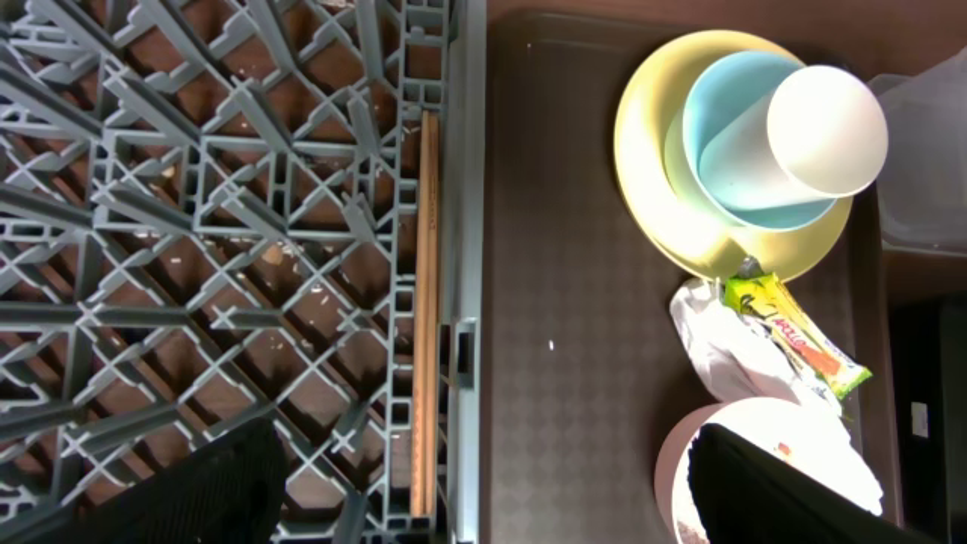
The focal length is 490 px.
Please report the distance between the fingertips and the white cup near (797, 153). 26.3 cm.
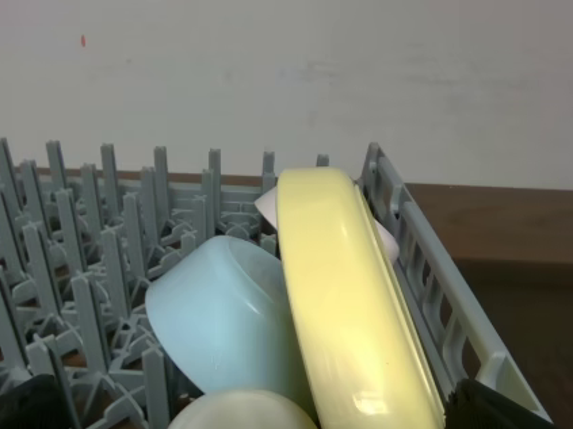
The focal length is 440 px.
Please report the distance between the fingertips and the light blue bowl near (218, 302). 10.7 cm.
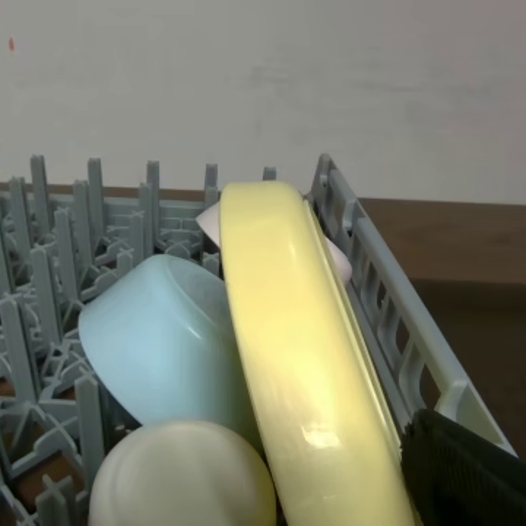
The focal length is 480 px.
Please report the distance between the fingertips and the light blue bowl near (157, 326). 10.7 cm.
